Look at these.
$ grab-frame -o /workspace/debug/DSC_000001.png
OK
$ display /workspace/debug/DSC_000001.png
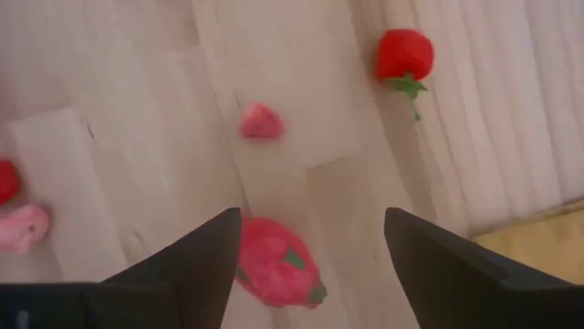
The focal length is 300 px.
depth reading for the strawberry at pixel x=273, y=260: 17.4 centimetres.
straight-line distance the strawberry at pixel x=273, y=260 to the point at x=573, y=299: 14.5 centimetres.
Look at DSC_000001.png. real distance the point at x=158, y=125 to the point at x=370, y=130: 15.4 centimetres.
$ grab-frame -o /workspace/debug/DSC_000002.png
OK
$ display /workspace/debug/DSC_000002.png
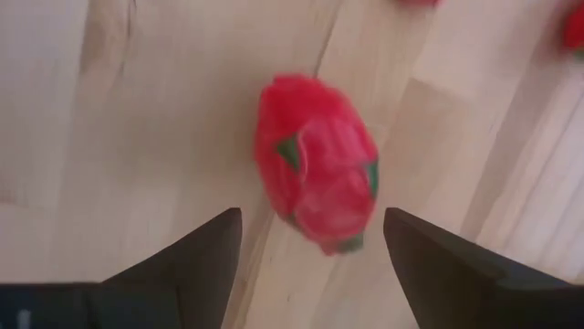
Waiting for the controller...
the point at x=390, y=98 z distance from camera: 15.1 centimetres.
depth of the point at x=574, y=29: 14.9 centimetres.
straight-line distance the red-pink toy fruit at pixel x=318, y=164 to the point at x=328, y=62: 6.2 centimetres.
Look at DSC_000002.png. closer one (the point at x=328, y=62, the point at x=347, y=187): The point at x=347, y=187.
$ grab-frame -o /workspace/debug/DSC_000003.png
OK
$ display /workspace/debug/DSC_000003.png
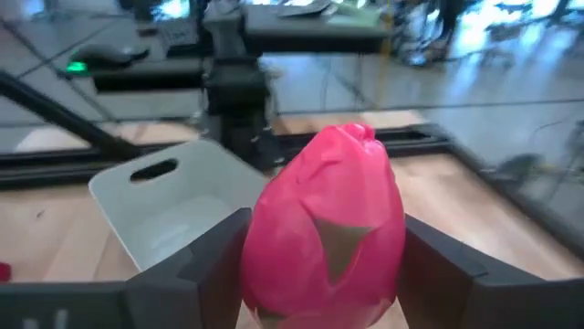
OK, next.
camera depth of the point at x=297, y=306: 7.5 centimetres.
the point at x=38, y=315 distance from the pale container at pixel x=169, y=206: 35.1 centimetres.
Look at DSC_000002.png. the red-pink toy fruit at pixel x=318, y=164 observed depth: 9.9 centimetres.
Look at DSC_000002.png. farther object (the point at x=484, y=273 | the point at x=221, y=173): The point at x=221, y=173.
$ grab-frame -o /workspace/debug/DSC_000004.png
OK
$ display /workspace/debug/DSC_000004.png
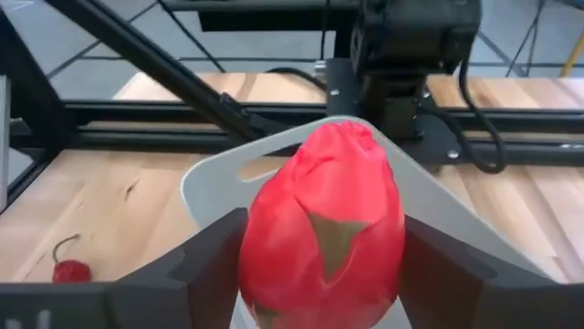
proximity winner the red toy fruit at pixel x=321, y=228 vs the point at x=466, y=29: The red toy fruit at pixel x=321, y=228.
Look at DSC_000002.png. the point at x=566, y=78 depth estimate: 17.3 centimetres.
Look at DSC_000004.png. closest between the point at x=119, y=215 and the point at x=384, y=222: The point at x=384, y=222.
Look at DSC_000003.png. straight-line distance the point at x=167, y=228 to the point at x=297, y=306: 30.8 centimetres.
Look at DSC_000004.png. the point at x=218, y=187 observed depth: 20.7 centimetres.
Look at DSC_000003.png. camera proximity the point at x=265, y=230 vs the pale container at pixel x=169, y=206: The point at x=265, y=230.
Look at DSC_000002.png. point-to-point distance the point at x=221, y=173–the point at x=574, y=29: 19.1 centimetres.
